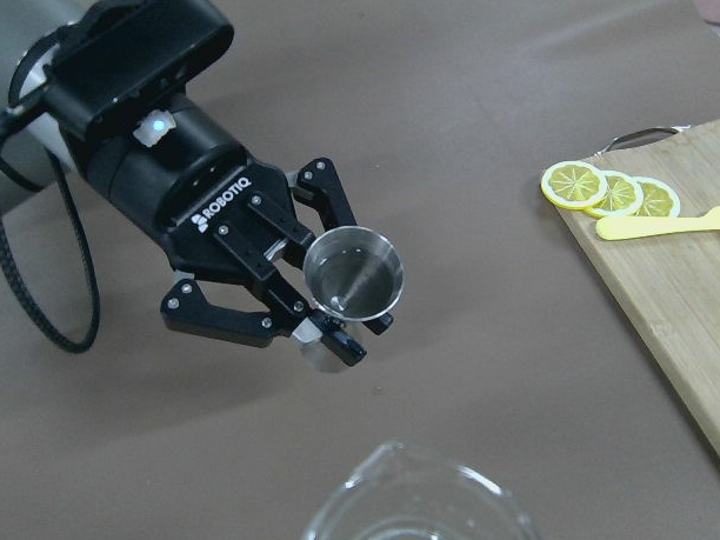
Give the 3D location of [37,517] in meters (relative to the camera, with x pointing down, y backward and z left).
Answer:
(0.181, -0.397, 0.237)

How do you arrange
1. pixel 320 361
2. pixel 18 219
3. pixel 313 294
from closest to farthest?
pixel 313 294, pixel 320 361, pixel 18 219

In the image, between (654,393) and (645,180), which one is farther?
(645,180)

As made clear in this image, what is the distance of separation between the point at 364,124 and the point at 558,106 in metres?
0.216

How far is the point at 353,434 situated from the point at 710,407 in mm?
264

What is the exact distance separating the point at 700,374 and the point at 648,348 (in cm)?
4.2

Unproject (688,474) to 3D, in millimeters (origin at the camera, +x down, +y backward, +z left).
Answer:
(147, -389, -237)

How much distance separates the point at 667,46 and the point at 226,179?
1.969 feet

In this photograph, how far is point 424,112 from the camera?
2.000ft

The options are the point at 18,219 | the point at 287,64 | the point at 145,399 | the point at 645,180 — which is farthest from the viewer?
the point at 287,64

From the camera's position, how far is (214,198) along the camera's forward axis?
299 millimetres

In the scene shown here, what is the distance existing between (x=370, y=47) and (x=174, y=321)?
0.518 metres

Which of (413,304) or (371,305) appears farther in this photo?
(413,304)

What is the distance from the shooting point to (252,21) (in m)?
0.723

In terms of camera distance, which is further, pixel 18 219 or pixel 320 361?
pixel 18 219

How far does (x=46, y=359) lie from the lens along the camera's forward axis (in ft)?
1.532

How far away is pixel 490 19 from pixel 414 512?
23.55 inches

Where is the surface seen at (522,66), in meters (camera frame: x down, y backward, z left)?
(-0.241, -0.644, -0.193)

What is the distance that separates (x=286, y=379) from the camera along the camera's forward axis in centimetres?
44.5

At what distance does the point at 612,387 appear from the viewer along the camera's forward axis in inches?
16.80

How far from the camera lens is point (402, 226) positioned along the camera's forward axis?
1.717 feet

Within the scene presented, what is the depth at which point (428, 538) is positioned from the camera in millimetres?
374

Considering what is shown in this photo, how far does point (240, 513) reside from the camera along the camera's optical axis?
15.39 inches
